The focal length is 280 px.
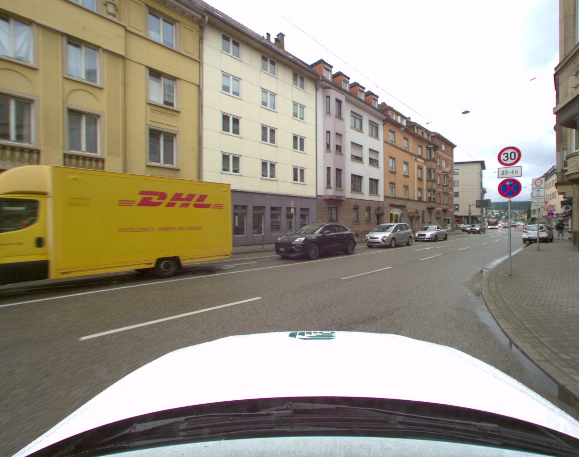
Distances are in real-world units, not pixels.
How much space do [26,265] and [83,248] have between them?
3.22 feet

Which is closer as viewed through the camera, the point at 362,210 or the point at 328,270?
the point at 328,270

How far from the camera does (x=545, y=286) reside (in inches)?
250

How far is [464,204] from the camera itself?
7301 cm

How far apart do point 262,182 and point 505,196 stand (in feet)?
50.6

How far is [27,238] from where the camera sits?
6375mm

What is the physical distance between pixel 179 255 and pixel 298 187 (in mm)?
15941

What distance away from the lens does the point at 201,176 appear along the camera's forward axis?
17.8 m

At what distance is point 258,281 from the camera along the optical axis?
7.83 metres

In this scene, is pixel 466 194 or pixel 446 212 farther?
pixel 466 194

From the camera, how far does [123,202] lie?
7.51 metres

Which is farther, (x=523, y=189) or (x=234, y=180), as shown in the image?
(x=234, y=180)

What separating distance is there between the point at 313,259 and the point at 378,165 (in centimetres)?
2384

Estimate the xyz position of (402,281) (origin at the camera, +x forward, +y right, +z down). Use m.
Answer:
(7.59, 3.11, 1.43)

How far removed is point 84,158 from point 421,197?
41143 mm

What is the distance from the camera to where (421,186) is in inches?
1634

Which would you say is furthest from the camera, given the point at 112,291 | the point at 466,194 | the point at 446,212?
the point at 466,194

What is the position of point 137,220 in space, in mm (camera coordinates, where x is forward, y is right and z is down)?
(7731, -3919, -212)

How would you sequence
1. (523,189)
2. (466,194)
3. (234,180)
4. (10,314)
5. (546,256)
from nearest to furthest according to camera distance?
(10,314), (523,189), (546,256), (234,180), (466,194)

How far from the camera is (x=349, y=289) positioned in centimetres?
676

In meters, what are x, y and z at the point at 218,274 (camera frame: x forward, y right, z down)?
(8.87, -2.10, 1.38)

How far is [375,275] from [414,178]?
36.0 meters

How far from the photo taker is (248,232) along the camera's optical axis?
2008 centimetres
